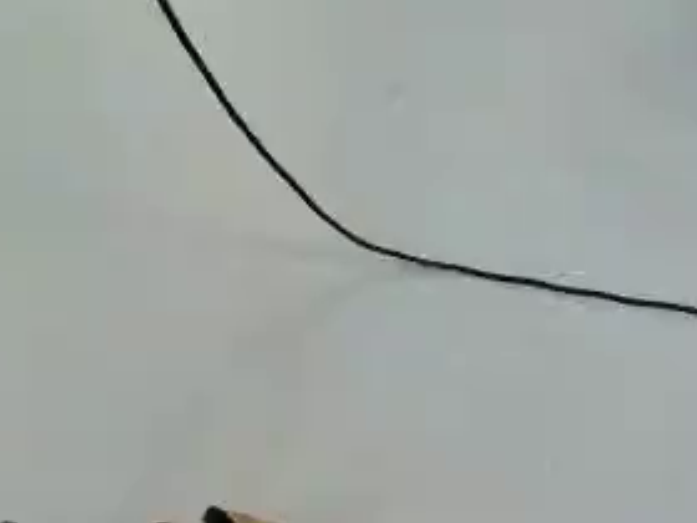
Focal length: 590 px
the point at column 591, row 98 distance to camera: 139 cm.
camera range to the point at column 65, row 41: 131 cm.
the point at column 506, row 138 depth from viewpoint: 130 cm.
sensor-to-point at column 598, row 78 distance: 143 cm.
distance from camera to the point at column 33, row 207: 105 cm.
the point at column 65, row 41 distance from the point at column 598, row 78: 109 cm.
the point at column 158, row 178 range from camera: 113 cm.
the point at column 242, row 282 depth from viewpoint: 102 cm.
